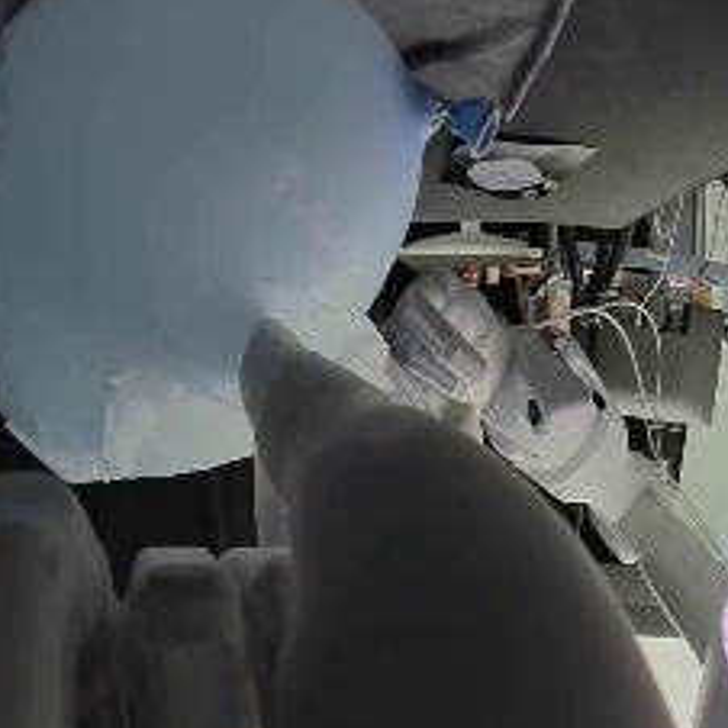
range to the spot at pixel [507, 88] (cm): 29.0
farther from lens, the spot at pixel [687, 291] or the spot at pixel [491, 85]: spot at pixel [687, 291]
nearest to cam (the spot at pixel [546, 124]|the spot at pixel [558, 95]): spot at pixel [558, 95]
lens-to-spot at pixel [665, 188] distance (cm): 44.4
